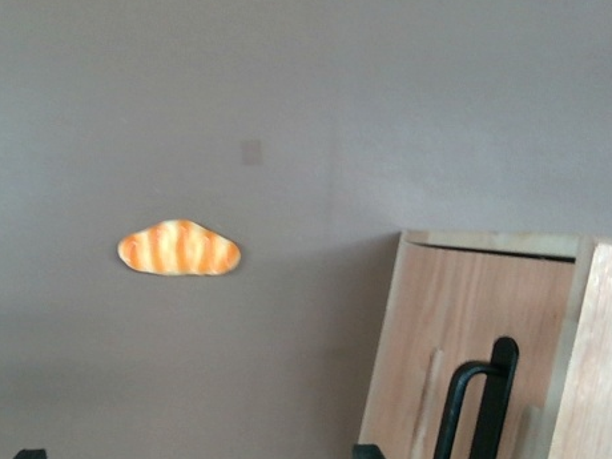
### How far back from the lens is the roll, in inches?
around 22.5in

### Would the gripper have to move left or right to meet the roll?
left

### Tell me the along-axis distance from the gripper's tips to the top drawer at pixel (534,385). I need it in inches.
around 6.0in

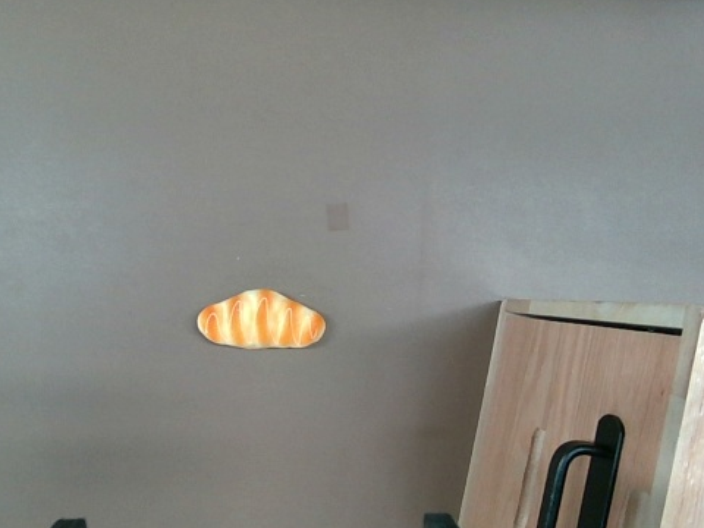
### How far back from the lens is the top drawer at pixel (577,442), in inches?
around 14.5in

### Would the gripper have to move left or right to meet the top drawer at pixel (577,442)?
right

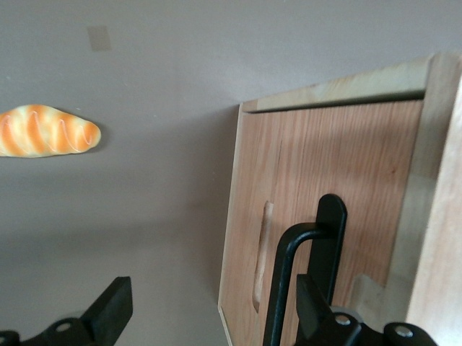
### How far back from the lens is the slim black bar handle at pixel (286,281), in inches?
around 7.4in

### Would the gripper have to move left or right to meet the top drawer at pixel (325,194)?
right

